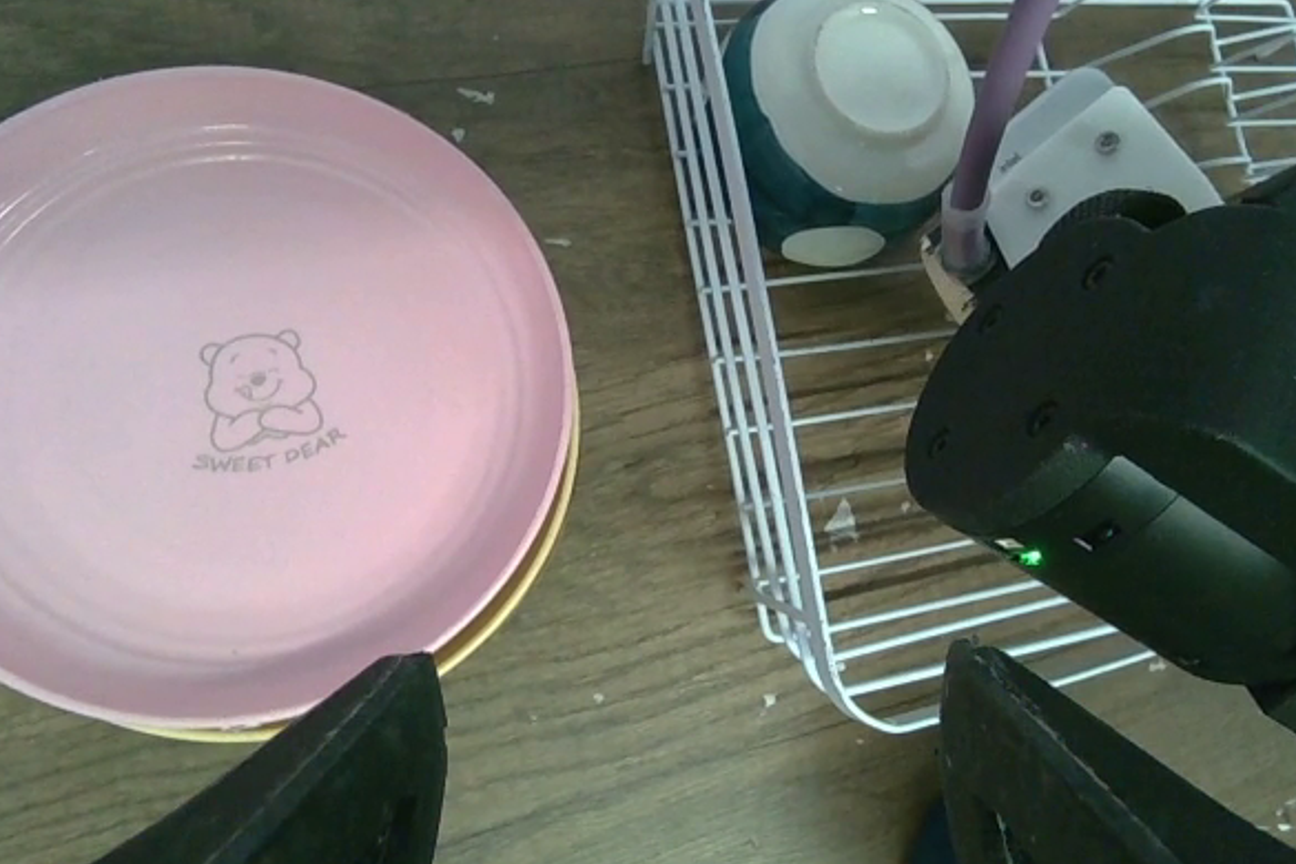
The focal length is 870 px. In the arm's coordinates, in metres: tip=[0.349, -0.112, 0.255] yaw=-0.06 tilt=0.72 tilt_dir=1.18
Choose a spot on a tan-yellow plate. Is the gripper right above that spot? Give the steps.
Tan-yellow plate: pixel (492, 616)
Where the gripper would land: (519, 628)
Error right in the picture ~ -0.012 m
Error up in the picture ~ 0.005 m
Picture right, in the arm's axes = (cos(yaw), sin(yaw)) = (cos(-0.06), sin(-0.06)) = (0.998, -0.060)
Picture up, in the arm's axes = (-sin(yaw), cos(yaw)) = (0.060, 0.998)
Move = error right * picture right + error up * picture up = -0.012 * (0.998, -0.060) + 0.005 * (0.060, 0.998) = (-0.012, 0.006) m
New position = tip + move = (0.349, -0.112) + (-0.012, 0.006) = (0.337, -0.106) m
Distance to move = sqrt((-0.012)**2 + 0.006**2) = 0.013 m
Lined up (within 0.02 m)? 0.013 < 0.02, so yes
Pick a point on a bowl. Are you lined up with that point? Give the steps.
Bowl: pixel (847, 78)
Where the gripper would land: (519, 628)
Error right in the picture ~ 0.106 m
Error up in the picture ~ 0.194 m
Picture right, in the arm's axes = (cos(yaw), sin(yaw)) = (cos(-0.06), sin(-0.06)) = (0.998, -0.060)
Picture up, in the arm's axes = (-sin(yaw), cos(yaw)) = (0.060, 0.998)
Move = error right * picture right + error up * picture up = 0.106 * (0.998, -0.060) + 0.194 * (0.060, 0.998) = (0.117, 0.187) m
New position = tip + move = (0.349, -0.112) + (0.117, 0.187) = (0.466, 0.075) m
Distance to move = sqrt(0.117**2 + 0.187**2) = 0.221 m
Lined up (within 0.02 m)? 0.221 >= 0.02, so no
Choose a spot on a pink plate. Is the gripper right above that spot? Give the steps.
Pink plate: pixel (271, 373)
Where the gripper would land: (519, 628)
Error right in the picture ~ -0.086 m
Error up in the picture ~ 0.083 m
Picture right, in the arm's axes = (cos(yaw), sin(yaw)) = (cos(-0.06), sin(-0.06)) = (0.998, -0.060)
Picture up, in the arm's axes = (-sin(yaw), cos(yaw)) = (0.060, 0.998)
Move = error right * picture right + error up * picture up = -0.086 * (0.998, -0.060) + 0.083 * (0.060, 0.998) = (-0.081, 0.088) m
New position = tip + move = (0.349, -0.112) + (-0.081, 0.088) = (0.268, -0.024) m
Distance to move = sqrt((-0.081)**2 + 0.088**2) = 0.120 m
Lined up (within 0.02 m)? 0.120 >= 0.02, so no
